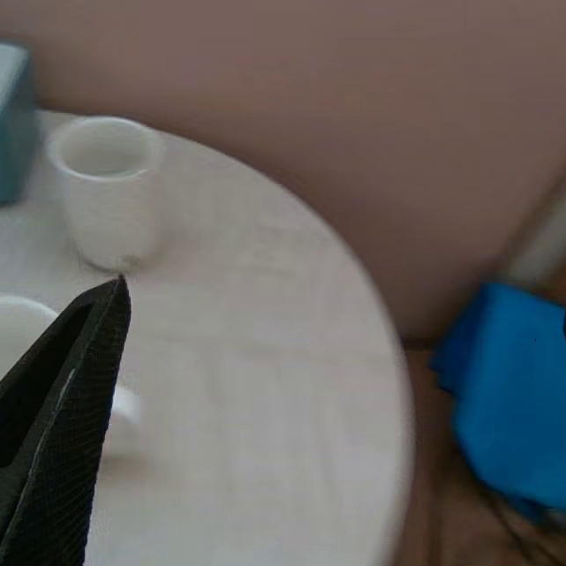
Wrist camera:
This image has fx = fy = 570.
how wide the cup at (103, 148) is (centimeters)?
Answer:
6.3cm
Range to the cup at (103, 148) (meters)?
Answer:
0.426m
